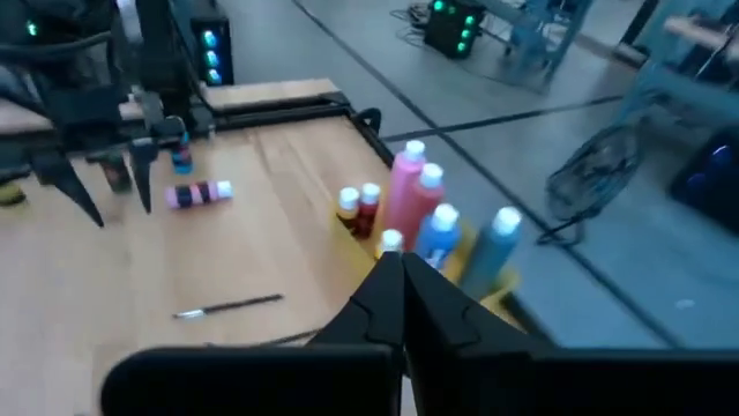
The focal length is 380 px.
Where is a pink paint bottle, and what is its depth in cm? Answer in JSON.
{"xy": [203, 192], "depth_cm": 61.5}
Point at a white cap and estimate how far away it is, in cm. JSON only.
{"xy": [445, 217], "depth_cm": 45.6}
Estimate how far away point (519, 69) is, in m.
3.380
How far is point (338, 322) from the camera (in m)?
0.065
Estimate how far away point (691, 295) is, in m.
1.806
